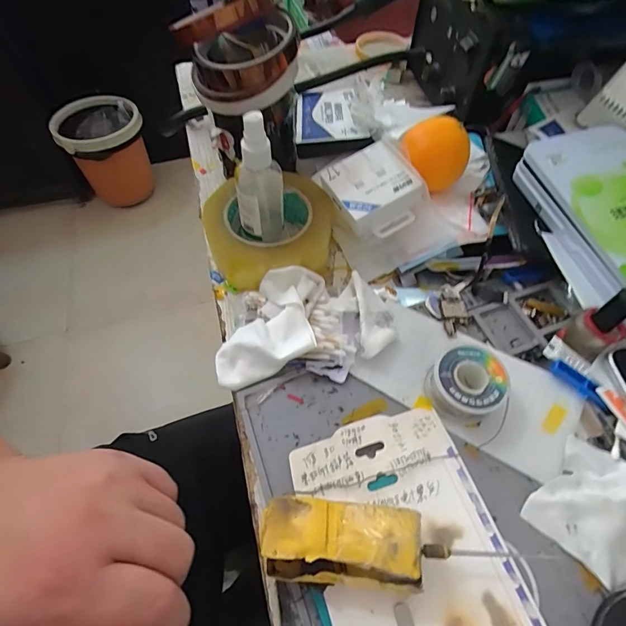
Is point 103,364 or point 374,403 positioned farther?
point 103,364

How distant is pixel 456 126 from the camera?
36.8 centimetres

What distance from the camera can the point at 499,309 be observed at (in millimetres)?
359

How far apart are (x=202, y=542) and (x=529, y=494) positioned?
39.7 cm

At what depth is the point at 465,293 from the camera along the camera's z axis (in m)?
0.370

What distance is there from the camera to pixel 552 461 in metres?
0.285

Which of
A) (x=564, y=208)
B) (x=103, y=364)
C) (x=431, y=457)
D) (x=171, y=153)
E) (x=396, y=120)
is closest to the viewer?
(x=431, y=457)

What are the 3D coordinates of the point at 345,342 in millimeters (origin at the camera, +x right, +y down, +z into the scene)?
(26, 24, 325)

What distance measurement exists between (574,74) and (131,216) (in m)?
1.435

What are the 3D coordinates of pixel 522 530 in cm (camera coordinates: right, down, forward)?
(14.2, 14.7, 26.7)

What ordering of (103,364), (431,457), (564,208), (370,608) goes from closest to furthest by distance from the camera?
(370,608), (431,457), (564,208), (103,364)

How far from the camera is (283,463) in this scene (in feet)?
0.936

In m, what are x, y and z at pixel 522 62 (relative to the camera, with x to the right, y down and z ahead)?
(0.215, -0.257, 0.405)

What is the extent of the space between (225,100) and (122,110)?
1180 millimetres

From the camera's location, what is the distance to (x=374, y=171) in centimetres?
36.2

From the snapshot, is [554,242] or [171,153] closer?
[554,242]

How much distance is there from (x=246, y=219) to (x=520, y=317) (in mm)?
257

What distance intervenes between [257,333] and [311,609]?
7.36 inches

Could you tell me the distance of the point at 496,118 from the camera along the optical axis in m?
0.460

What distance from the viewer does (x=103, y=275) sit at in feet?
4.146

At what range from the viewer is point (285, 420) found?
303 mm

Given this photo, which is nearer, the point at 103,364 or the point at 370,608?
the point at 370,608

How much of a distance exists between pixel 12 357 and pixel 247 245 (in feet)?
3.854
